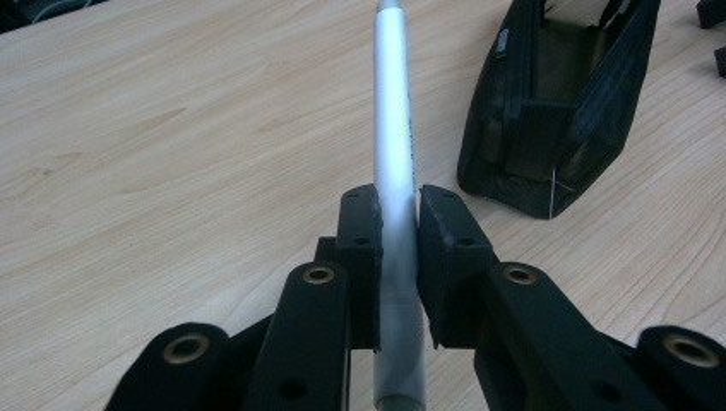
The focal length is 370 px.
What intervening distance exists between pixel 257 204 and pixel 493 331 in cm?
17.0

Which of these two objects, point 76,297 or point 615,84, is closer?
point 615,84

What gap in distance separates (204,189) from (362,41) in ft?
0.57

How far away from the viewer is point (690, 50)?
27.7 cm

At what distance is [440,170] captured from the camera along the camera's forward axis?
224 mm

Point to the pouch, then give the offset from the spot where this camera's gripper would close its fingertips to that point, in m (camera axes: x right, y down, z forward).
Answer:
[548, 112], offset (0.057, -0.041, 0.020)

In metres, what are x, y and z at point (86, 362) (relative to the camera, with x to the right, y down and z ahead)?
(-0.129, 0.073, 0.172)

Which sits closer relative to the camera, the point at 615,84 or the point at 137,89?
the point at 615,84

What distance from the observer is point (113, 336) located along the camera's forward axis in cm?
17.7

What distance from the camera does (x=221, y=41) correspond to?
30.9cm

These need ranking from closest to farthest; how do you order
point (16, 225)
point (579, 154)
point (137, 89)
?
point (579, 154)
point (16, 225)
point (137, 89)

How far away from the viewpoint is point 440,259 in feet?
0.26

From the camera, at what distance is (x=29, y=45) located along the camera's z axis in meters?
0.32

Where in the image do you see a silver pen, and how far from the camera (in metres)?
[396, 163], 0.110 metres

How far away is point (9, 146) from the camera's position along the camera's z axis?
25.3cm

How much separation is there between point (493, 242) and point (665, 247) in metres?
0.09

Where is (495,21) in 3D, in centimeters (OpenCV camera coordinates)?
(11.0, -15.4, 30.8)

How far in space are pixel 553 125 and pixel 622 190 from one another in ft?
0.35

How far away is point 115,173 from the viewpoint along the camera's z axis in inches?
9.21
